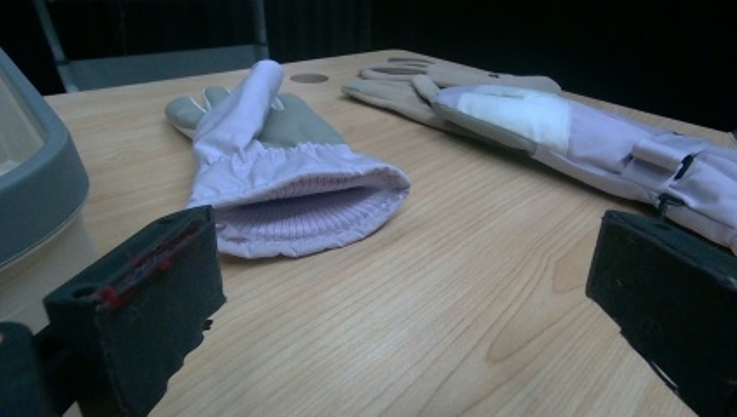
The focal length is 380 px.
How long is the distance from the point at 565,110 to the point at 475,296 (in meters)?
0.18

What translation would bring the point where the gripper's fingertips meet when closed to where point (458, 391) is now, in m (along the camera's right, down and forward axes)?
(0.023, 0.060, 0.025)

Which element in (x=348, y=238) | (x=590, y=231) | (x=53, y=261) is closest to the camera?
(x=53, y=261)

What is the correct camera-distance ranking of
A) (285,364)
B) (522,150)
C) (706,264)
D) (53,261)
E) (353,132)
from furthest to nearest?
1. (353,132)
2. (522,150)
3. (285,364)
4. (53,261)
5. (706,264)

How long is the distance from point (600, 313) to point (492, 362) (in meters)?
0.07

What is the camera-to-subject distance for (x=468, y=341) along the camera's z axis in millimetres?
158

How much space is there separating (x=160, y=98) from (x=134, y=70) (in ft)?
4.26

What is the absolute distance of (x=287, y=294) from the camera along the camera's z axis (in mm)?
175

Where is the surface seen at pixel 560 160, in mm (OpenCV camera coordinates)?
(139, -35, 273)

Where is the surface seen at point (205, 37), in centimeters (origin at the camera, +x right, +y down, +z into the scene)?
(-75.0, -79.2, 172.9)

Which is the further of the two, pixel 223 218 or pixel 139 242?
pixel 223 218

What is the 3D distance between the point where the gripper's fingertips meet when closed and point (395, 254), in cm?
9.1

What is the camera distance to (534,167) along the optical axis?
0.30m

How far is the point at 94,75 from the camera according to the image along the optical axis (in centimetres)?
136.7

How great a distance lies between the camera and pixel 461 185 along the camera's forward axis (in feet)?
0.89

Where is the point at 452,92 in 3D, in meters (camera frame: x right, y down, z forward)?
(0.072, -0.099, 0.321)

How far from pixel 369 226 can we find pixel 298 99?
187mm

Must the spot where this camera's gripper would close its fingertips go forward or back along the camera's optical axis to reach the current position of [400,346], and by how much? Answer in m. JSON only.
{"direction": "forward", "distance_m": 0.040}

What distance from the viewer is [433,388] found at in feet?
0.46

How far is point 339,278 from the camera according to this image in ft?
0.61

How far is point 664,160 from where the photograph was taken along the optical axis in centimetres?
23.3

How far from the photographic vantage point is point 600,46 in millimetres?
573

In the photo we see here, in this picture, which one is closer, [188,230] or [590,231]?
[188,230]

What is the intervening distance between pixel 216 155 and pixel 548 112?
0.23m

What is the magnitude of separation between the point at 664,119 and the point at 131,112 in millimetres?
562

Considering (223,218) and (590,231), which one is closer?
(223,218)

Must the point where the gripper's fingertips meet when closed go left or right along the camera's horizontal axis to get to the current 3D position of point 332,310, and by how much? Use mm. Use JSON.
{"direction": "left", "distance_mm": 26}
